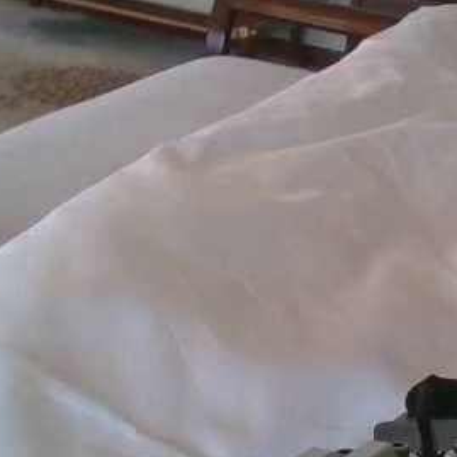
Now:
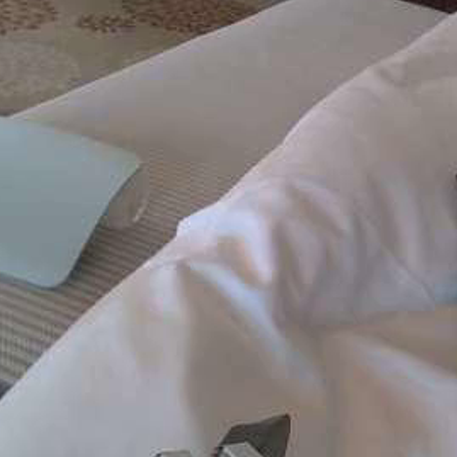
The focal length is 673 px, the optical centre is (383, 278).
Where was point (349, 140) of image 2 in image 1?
[58, 254]
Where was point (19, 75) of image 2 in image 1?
out of view
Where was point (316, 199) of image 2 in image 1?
out of view
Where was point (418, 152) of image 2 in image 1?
[170, 262]
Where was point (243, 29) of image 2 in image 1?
[102, 104]
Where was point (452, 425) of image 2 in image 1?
out of view
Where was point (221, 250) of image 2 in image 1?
out of view
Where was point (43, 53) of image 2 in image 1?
out of view
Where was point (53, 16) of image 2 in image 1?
out of view
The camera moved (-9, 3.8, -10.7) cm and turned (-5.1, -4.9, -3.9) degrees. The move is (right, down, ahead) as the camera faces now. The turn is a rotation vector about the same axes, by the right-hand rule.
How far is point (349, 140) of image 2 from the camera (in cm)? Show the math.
Same point in image 1: (58, 254)
Lens distortion: small
Without the rotation = (58, 254) rotated by (5.1, 4.9, 3.9) degrees = (128, 176)
Disparity in x = 128 - 349 = -221 px
Pixels from centre = 128 - 383 = -255 px
Depth = (focal length · move right - pixels from centre · move ahead) / disparity = (673 · (-9) - (-255) · (-10.7)) / (-221) = (-6057 - 2728.5) / (-221) = -8785.5 / (-221) = 39.8 cm
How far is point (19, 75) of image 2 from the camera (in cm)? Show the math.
Same point in image 1: out of view, so can't triangulate
Depth ≈ 189.7 cm
